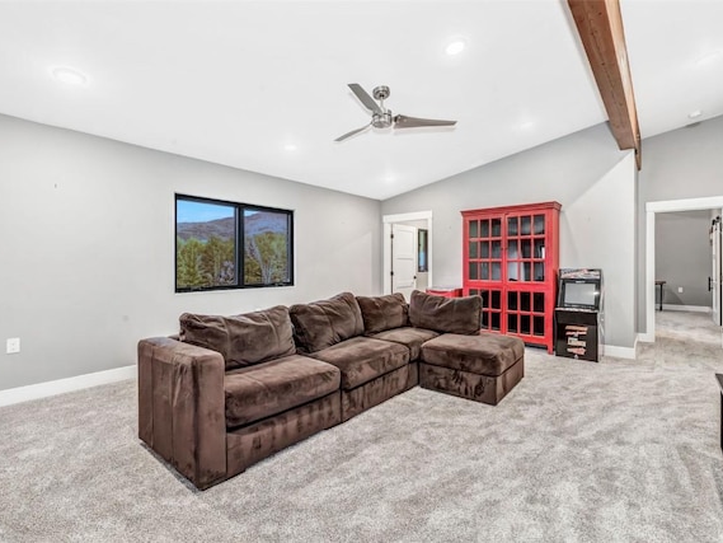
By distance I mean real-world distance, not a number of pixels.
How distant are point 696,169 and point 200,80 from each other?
616cm

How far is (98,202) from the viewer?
3.69 meters

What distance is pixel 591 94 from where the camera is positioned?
152 inches

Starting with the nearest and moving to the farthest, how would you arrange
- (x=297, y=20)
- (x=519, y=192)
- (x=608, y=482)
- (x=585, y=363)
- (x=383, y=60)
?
(x=608, y=482), (x=297, y=20), (x=383, y=60), (x=585, y=363), (x=519, y=192)

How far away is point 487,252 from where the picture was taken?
5.33 m

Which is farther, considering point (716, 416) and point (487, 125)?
point (487, 125)

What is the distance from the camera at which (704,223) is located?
25.6ft

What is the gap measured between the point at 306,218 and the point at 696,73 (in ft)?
15.6

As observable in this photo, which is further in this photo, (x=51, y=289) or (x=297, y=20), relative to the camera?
(x=51, y=289)

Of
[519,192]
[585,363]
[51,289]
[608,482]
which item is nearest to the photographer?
[608,482]

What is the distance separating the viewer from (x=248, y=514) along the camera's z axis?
1796 millimetres

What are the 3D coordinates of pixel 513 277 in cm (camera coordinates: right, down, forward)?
(209, 9, 509)

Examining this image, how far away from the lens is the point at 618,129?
3870 millimetres

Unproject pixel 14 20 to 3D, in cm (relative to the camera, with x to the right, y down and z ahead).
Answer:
(-200, -145, 222)

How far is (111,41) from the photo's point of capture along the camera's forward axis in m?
2.43

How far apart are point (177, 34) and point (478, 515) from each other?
325 centimetres

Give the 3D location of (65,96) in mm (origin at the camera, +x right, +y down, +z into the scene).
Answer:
(-2314, -1371, 2992)

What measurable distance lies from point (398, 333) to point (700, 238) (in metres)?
8.15

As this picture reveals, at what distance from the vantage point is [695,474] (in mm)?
2042

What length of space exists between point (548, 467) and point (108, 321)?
399 centimetres

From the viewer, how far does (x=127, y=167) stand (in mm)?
3884

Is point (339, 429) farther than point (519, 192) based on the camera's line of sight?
No

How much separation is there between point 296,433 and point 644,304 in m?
5.60
